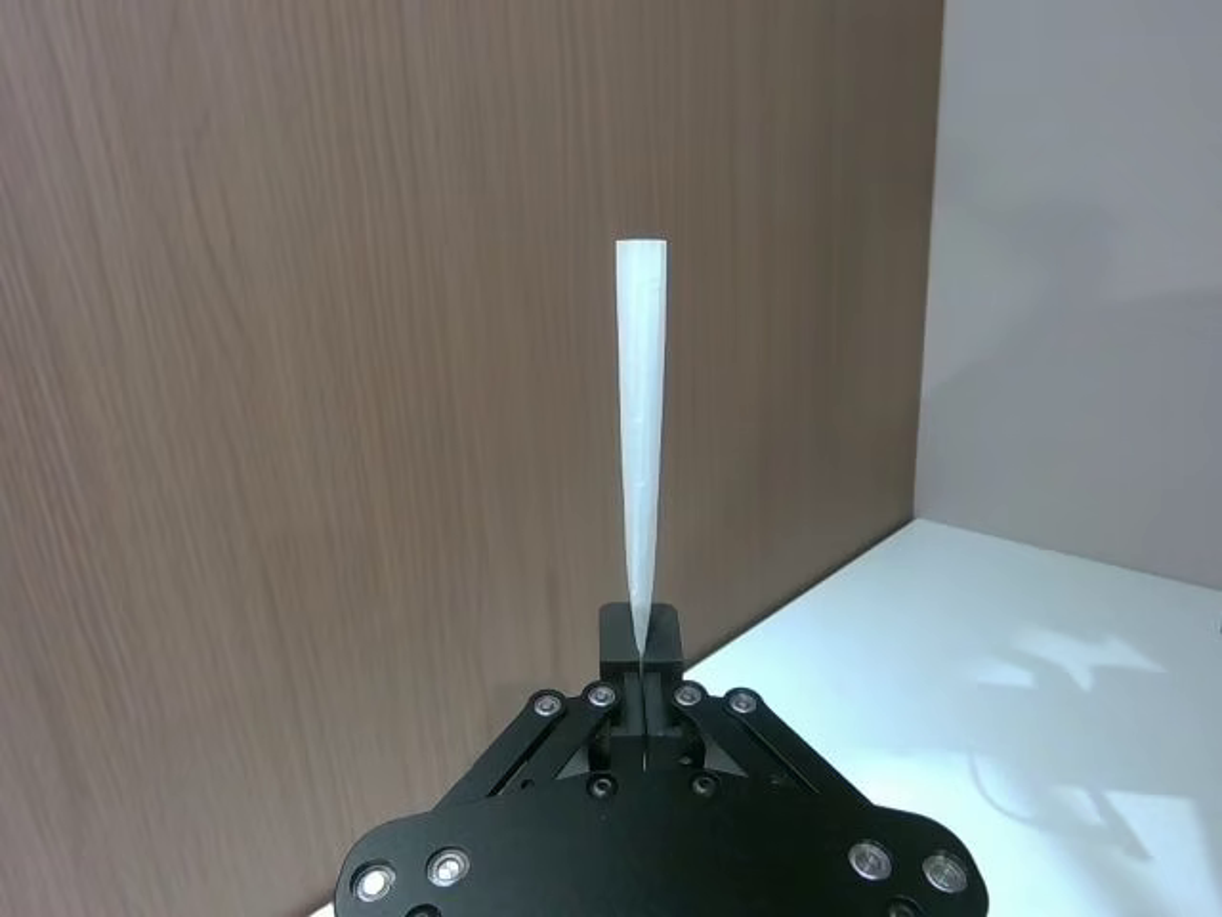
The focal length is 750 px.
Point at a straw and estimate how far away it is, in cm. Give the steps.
Location: (642, 459)
Edge pixels: (641, 239), (641, 690)
Size in the image = 690 - 239 = 451 px
Physical size ≈ 9.3 cm
Distance from the camera = focal length · physical size / size in the image = 750 · 9.3 / 451 = 15.5 cm
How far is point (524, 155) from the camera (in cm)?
39.9
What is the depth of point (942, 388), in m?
0.784
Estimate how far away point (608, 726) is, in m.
0.152
